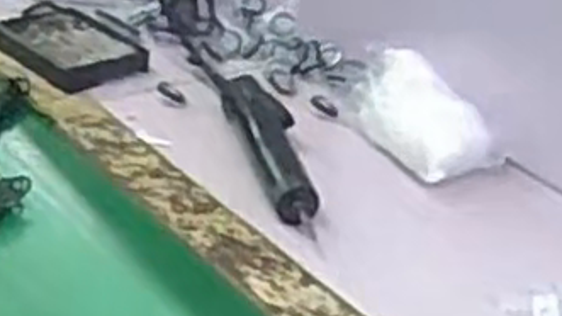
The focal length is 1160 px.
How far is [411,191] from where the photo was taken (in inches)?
36.98

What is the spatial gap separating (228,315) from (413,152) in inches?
9.58

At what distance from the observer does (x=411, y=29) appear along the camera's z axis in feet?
4.438

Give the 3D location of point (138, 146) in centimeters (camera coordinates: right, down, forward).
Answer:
(-12.0, -0.9, 97.6)

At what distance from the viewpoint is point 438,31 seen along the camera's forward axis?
52.51 inches

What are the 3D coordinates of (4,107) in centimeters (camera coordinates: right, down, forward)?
(-24.4, -4.4, 102.8)

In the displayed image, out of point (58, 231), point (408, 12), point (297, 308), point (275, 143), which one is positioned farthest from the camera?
point (408, 12)

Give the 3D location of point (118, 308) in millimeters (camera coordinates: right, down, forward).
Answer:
(-108, 100, 772)

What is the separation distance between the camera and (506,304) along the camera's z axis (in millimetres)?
787

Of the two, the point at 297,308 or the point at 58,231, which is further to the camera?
the point at 58,231

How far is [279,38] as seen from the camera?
117.9 centimetres

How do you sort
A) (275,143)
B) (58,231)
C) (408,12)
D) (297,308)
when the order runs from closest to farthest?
(297,308)
(58,231)
(275,143)
(408,12)

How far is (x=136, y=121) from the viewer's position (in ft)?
3.378

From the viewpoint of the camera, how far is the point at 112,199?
2.963ft

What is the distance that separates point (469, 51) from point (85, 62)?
43.6cm

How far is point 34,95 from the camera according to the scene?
105.4 centimetres

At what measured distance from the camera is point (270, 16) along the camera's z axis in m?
1.212

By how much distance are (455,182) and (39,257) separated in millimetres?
334

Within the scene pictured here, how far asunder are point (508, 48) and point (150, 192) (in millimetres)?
501

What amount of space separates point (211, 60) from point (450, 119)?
0.314 m

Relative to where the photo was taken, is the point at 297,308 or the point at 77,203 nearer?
the point at 297,308

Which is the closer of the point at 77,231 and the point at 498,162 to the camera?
the point at 77,231

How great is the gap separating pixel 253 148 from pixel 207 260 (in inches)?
5.85
